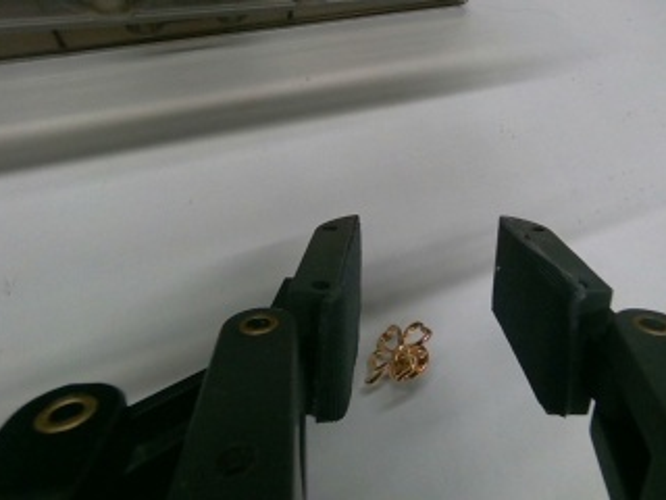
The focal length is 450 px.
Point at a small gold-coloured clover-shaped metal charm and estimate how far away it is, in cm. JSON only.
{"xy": [400, 355], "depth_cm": 12.2}
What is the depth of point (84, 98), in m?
0.134
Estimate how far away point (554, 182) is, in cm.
16.7
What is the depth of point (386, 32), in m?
0.177
